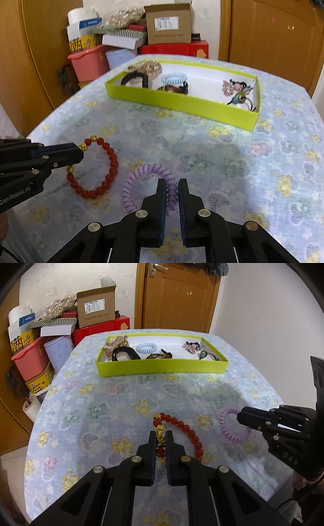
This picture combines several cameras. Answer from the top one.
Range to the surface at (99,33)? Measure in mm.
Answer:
704 millimetres
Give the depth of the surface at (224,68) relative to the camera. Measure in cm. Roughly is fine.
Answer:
29 centimetres
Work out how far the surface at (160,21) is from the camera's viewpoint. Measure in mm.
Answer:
686 millimetres
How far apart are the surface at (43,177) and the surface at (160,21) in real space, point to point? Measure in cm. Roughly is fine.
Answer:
88 centimetres
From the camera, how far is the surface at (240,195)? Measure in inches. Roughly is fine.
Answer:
5 inches
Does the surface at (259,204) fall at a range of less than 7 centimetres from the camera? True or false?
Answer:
False
